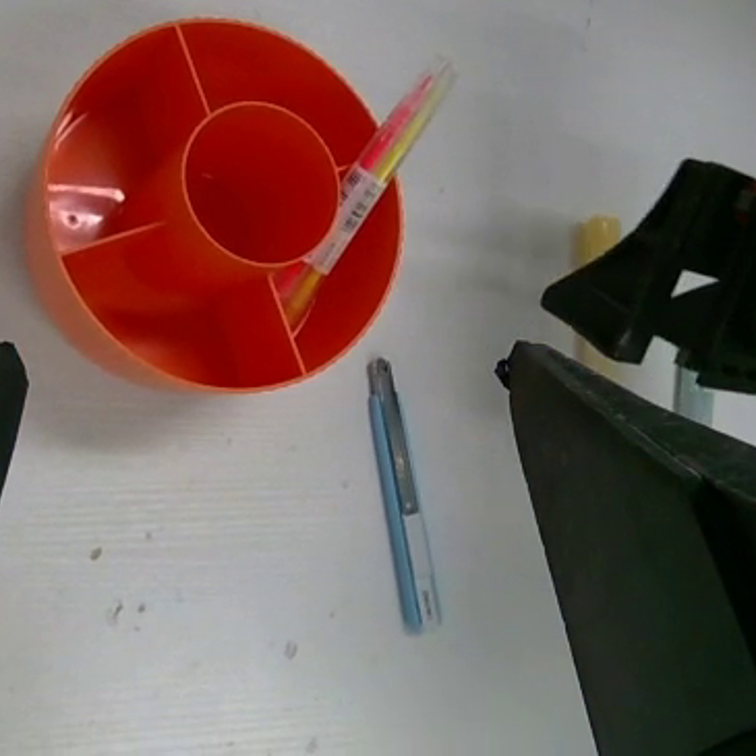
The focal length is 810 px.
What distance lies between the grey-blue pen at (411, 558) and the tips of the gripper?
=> ~30.6 cm.
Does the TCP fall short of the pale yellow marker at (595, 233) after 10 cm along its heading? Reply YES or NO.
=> YES.
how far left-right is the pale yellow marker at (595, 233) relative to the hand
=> 19.4 cm right.
